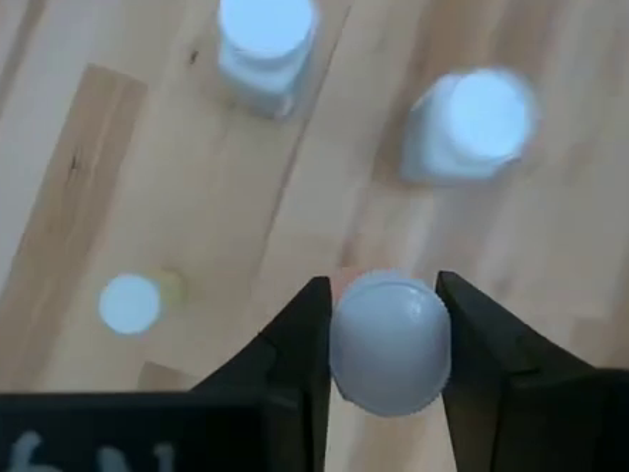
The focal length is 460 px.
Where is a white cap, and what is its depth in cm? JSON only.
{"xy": [391, 330], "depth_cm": 8.7}
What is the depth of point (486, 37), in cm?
28.7
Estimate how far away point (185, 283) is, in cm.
26.8
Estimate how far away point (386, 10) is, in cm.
28.2
